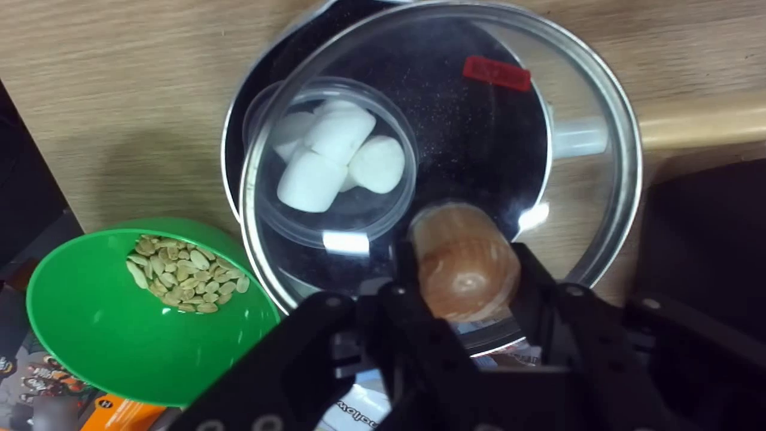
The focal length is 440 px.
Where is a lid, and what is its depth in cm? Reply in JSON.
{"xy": [522, 142], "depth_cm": 18.6}
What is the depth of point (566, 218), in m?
0.339
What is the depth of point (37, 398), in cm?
61.8
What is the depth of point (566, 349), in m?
0.107
